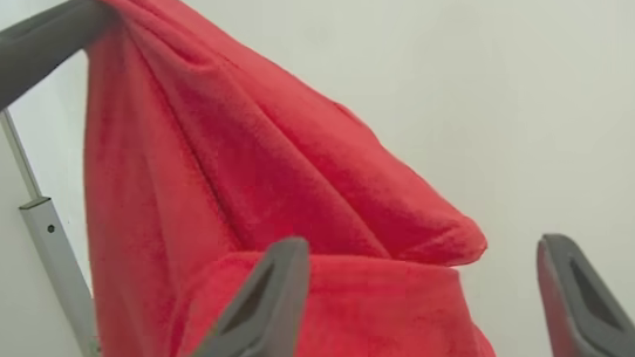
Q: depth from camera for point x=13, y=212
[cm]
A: 92.3
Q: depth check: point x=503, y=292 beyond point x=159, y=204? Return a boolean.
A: true
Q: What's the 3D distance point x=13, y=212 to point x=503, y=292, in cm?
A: 70.7
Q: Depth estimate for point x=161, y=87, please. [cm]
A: 21.1
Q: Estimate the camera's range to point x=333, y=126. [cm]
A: 21.3
